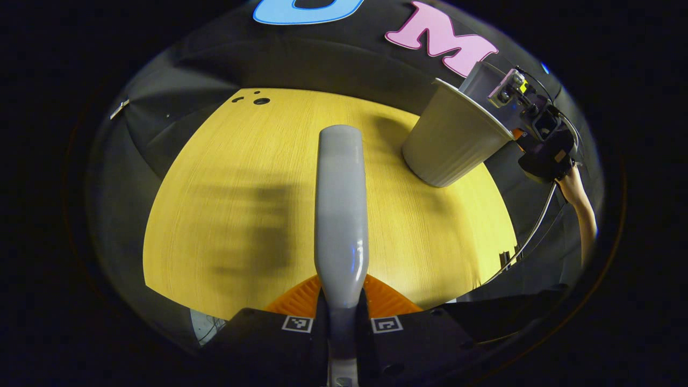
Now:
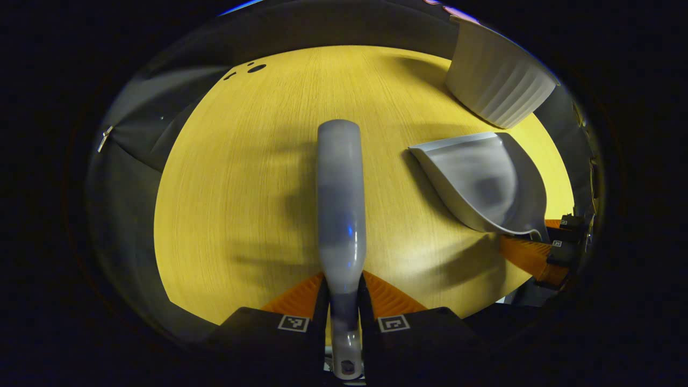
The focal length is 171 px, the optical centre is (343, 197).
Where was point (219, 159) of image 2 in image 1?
[224, 181]
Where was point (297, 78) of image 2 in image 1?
[293, 127]
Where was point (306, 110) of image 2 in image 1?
[295, 160]
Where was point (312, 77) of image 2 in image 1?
[304, 130]
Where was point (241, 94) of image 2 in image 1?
[246, 127]
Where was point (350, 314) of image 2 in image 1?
on the gripper
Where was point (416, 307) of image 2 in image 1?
on the gripper
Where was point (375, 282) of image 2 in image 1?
on the gripper
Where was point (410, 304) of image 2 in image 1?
on the gripper
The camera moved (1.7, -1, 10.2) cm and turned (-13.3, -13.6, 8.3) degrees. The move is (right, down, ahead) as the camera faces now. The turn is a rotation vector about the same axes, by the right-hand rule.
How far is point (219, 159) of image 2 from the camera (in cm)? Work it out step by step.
In image 1: (224, 181)
Lens distortion: too large to triangulate
Depth by eye: about 19.1 cm
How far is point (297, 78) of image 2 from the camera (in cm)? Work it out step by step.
In image 1: (293, 127)
Lens distortion: too large to triangulate
Depth by eye: about 23.8 cm
